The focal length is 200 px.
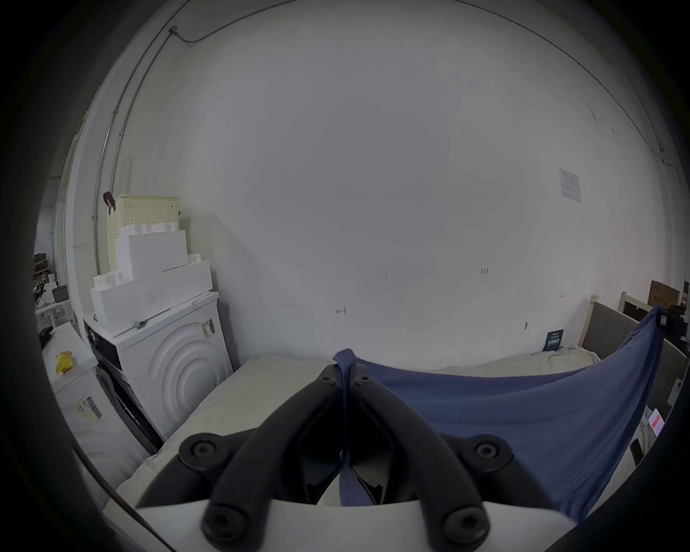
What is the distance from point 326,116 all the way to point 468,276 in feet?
3.097

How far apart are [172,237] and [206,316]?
0.376 meters

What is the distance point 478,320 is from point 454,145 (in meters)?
0.793

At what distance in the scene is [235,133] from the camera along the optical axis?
2.585ft

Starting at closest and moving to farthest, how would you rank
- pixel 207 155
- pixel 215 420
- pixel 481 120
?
pixel 215 420, pixel 481 120, pixel 207 155

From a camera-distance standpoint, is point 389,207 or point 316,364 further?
point 316,364

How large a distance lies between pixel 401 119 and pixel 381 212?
441 millimetres

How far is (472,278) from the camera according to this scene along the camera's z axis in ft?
2.574

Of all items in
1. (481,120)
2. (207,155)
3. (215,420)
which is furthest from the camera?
(207,155)

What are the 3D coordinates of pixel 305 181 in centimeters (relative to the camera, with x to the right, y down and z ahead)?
(-17.0, -40.8, 80.0)

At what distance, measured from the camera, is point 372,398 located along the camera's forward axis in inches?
2.96

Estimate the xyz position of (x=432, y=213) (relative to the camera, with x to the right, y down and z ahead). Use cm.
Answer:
(35.3, -25.7, 75.7)

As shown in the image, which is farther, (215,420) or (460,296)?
(460,296)

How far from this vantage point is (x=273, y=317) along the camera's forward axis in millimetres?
951

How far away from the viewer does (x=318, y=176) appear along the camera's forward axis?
2.585 ft

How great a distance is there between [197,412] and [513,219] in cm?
150.9

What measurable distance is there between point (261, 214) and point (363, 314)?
64.8 cm

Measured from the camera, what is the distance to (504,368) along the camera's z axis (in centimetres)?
72.8

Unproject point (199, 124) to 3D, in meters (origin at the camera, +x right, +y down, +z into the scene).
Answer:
(-0.893, -0.930, 0.794)

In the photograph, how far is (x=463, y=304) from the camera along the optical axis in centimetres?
81.2

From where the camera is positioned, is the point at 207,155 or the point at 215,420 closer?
the point at 215,420

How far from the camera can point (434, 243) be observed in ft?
2.560

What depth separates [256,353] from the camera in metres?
1.016
